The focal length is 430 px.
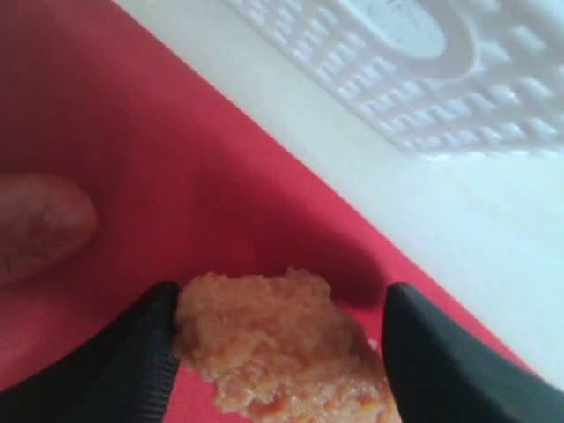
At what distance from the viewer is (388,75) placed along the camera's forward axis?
0.10m

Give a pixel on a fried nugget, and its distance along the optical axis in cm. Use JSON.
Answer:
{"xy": [273, 338], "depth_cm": 10.6}

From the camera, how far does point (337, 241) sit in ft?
0.41

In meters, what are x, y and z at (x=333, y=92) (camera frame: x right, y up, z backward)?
(0.017, 0.032, -0.136)

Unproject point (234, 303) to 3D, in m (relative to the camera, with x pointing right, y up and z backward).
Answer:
(-0.012, -0.028, -0.111)

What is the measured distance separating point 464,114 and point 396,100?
21 millimetres

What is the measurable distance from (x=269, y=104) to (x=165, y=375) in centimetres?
8.3

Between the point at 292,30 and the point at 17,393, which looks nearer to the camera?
the point at 17,393

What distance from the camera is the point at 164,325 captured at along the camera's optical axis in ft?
0.34

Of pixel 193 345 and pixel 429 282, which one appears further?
pixel 429 282

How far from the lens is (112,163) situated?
0.389 feet

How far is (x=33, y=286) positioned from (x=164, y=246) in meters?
0.04

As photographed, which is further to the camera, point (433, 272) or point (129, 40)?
point (433, 272)

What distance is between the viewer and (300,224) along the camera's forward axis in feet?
0.41

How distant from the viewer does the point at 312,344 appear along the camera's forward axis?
0.350 ft

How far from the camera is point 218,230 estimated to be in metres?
0.12

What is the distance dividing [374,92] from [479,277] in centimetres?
7.3

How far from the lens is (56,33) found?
11.4 centimetres
